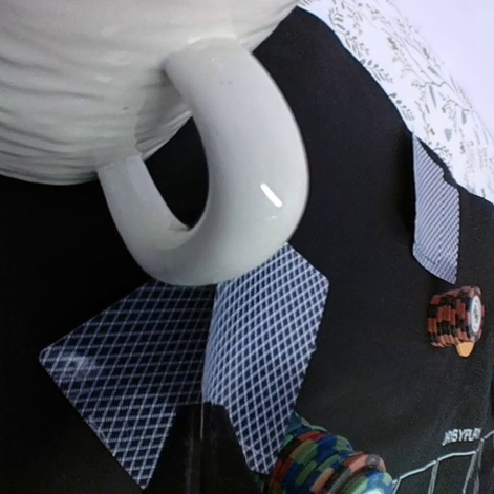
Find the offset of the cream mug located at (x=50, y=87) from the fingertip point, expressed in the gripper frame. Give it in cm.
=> The cream mug is 2.6 cm left, 8.7 cm up and 0.2 cm back.
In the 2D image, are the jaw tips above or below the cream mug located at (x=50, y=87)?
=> The jaw tips appear below the cream mug located at (x=50, y=87) in the 2D image.
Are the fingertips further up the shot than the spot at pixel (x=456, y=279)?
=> No.
